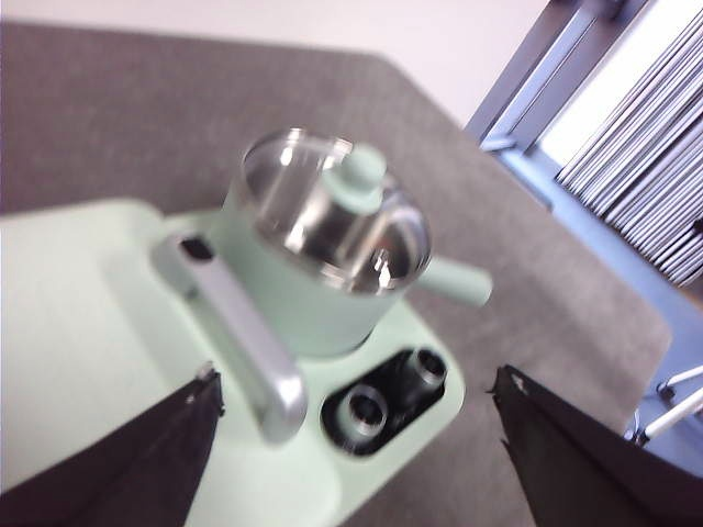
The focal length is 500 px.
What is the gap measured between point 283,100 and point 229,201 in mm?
449

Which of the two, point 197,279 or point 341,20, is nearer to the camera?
point 197,279

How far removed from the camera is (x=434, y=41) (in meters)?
1.242

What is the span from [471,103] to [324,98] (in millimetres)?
973

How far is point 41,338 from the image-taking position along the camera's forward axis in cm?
26.3

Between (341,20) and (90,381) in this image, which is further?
(341,20)

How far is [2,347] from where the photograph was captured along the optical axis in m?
0.251

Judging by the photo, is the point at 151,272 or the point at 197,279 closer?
the point at 197,279

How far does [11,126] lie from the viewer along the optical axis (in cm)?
47.1

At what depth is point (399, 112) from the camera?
93.7 cm

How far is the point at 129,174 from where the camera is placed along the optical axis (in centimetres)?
50.2

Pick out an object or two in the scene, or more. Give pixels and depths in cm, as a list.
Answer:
- steamer (308, 296): 32.8 cm

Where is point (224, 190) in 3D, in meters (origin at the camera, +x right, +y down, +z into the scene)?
(-0.150, -0.082, 0.553)

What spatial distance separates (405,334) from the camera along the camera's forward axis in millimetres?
449

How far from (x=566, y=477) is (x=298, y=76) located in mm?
839

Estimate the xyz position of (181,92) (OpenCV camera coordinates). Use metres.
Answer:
(-0.227, -0.220, 0.641)

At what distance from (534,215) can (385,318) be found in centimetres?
56.0

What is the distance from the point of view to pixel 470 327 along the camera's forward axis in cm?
59.7
